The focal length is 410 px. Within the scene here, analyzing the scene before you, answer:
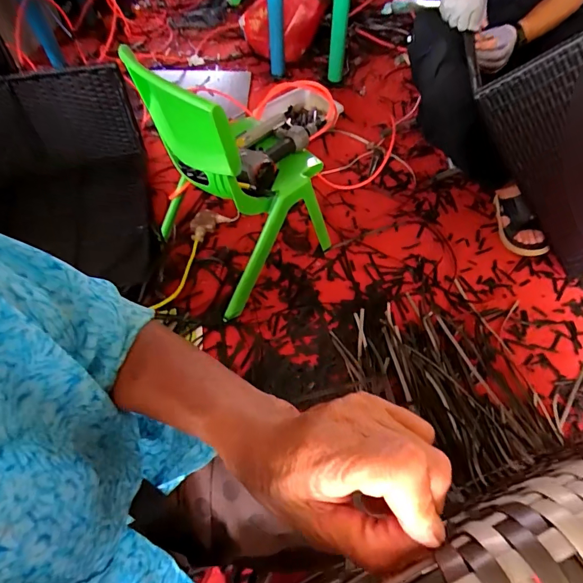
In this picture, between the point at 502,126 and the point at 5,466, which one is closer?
the point at 5,466

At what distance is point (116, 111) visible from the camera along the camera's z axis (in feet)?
4.322

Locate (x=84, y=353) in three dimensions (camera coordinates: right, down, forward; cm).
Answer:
(-14.3, 4.3, 28.4)

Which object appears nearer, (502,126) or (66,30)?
(502,126)

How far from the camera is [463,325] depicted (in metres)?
1.006

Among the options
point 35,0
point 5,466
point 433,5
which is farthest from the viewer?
point 35,0

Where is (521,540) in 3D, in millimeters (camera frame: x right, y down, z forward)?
(86, 93, 153)

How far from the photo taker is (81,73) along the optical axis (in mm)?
1220

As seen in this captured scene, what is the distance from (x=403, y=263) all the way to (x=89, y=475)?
38.80 inches

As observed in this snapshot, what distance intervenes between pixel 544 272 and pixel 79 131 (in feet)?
4.833

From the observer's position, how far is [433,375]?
922 millimetres

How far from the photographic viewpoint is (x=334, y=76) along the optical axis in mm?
1687

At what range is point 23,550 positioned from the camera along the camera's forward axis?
21.5cm

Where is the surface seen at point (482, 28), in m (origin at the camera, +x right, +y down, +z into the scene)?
(0.435, -0.597, 0.931)

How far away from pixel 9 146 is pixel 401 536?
170.0cm

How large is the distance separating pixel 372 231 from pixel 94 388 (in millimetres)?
994

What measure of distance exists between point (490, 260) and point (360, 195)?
1.381 feet

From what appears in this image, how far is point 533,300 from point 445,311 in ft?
0.797

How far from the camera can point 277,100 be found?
1.482m

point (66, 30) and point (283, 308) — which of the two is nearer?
point (283, 308)

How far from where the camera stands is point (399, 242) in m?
1.170

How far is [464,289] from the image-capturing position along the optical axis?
3.543 ft

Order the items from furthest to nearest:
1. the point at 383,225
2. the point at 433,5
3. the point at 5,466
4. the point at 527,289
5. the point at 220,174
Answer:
1. the point at 383,225
2. the point at 527,289
3. the point at 433,5
4. the point at 220,174
5. the point at 5,466
